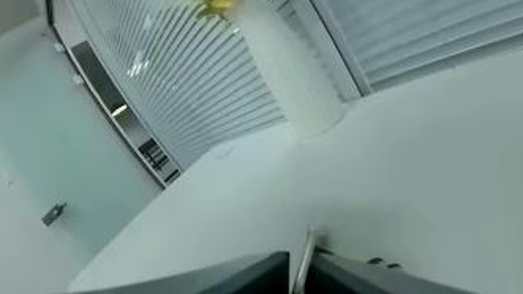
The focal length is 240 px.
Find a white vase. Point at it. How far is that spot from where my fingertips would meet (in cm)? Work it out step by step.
Where the fingertips would meet: pixel (281, 249), depth: about 10.7 cm
White vase: pixel (296, 78), depth: about 35.8 cm
Ahead = object depth - fingertip depth = 35.8 - 10.7 = 25.1 cm
Right of the fingertips: about 0.8 cm
Down from the fingertips: about -14.4 cm
Distance = sqrt(ahead^2 + right^2 + down^2) = sqrt(25.1^2 + 0.8^2 + (-14.4)^2) = 28.9 cm
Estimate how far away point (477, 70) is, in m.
0.27
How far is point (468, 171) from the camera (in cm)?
16.3
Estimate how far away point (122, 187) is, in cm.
165.7
